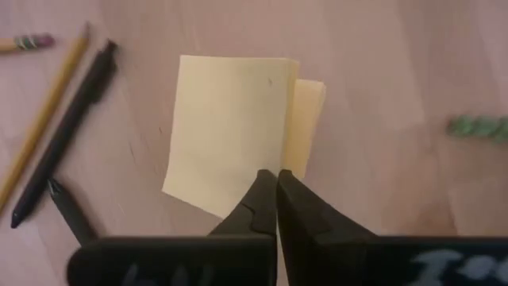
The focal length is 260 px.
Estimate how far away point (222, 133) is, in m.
0.124
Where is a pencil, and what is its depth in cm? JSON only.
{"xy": [80, 44], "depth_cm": 16.9}
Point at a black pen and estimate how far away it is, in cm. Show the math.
Pixel: (101, 71)
Edges: (18, 225), (115, 45)
Size in pixels = √((115 - 18)² + (225 - 45)²) = 204 px
Physical size ≈ 14.1 cm
Depth = focal length · physical size / size in pixels = 260 · 14.1 / 204 = 18.0 cm
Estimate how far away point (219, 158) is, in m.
0.126
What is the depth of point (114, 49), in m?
0.170
